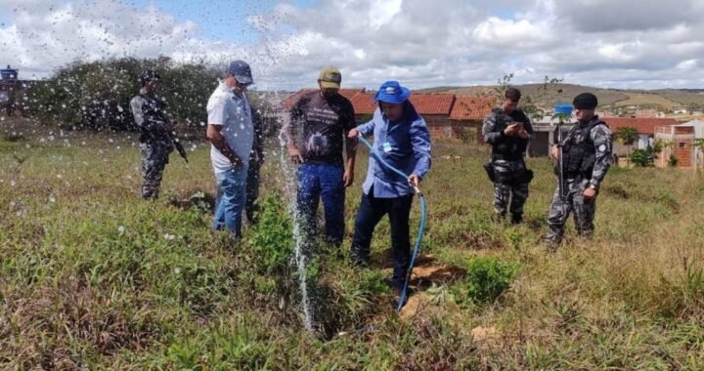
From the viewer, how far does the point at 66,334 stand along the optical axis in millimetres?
3193

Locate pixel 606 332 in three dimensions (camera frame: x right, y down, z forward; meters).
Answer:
(1.46, 0.84, 3.47)

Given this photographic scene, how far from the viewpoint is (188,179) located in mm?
9602

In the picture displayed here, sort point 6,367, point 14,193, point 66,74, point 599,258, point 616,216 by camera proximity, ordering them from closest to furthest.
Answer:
point 6,367 → point 599,258 → point 14,193 → point 616,216 → point 66,74

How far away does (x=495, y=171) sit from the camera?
21.9 ft

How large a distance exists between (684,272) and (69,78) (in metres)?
21.3

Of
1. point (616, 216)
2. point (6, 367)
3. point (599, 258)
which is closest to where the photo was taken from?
point (6, 367)

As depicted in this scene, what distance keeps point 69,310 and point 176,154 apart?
1266cm

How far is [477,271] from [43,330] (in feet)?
8.70

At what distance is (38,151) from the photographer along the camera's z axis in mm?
15938

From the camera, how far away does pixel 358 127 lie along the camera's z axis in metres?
5.04

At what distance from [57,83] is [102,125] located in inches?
159

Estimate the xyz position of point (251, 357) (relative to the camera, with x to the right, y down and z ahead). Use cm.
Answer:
(-51, 88, 310)

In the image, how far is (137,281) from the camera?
3818 millimetres

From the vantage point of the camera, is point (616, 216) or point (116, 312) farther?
point (616, 216)

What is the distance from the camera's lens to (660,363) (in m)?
3.23

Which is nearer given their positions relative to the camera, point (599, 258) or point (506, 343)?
point (506, 343)

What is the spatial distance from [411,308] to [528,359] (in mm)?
1196

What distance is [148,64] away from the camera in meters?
18.3

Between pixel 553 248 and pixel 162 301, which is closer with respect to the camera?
pixel 162 301

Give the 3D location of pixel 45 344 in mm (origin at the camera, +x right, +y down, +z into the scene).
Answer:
(-1559, 808, 3072)

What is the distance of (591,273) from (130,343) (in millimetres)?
3125

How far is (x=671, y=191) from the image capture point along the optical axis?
46.7 feet
